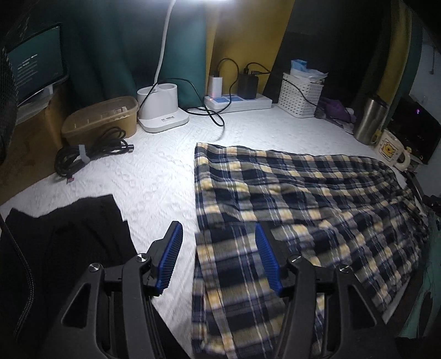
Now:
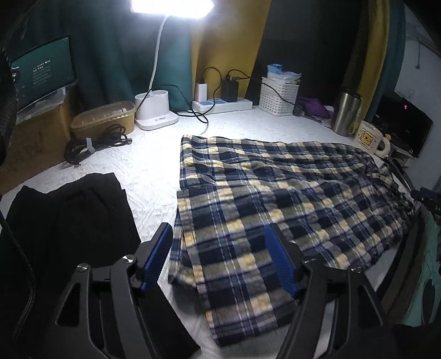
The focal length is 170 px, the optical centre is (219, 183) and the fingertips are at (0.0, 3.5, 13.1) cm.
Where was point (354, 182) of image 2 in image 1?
[386, 213]
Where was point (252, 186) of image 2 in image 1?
[288, 228]
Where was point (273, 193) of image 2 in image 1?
[312, 237]
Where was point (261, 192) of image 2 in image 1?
[299, 237]
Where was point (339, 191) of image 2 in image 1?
[371, 223]
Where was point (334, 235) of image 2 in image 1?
[363, 278]
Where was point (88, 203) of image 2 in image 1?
[82, 242]
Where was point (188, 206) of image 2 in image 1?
[211, 256]
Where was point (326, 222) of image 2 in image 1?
[358, 265]
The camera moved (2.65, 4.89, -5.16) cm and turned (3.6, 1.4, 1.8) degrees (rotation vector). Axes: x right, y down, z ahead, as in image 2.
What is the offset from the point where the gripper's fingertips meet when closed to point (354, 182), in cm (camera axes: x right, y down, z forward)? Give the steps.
In image 1: (386, 213)
Lens distortion: too large to triangulate
Depth ≈ 21.1 cm
Right of the camera ≈ 22.1 cm
Down from the camera ≈ -0.1 cm
Offset = (right, down, depth) − fingertips = (22.1, -0.1, 21.1) − (0.0, 3.5, 13.1) = (22.1, -3.6, 8.0) cm
If I closed now, would that point be between the fingertips? no
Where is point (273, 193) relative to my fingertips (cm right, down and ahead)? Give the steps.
In image 1: (312, 237)
Lens distortion: too large to triangulate
Depth ≈ 19.7 cm
Right of the camera ≈ 6.6 cm
Down from the camera ≈ 1.2 cm
Offset = (right, down, depth) − fingertips = (6.6, 1.2, 19.7) − (0.0, 3.5, 13.1) = (6.6, -2.3, 6.6) cm
If I closed now, would that point be between the fingertips? no
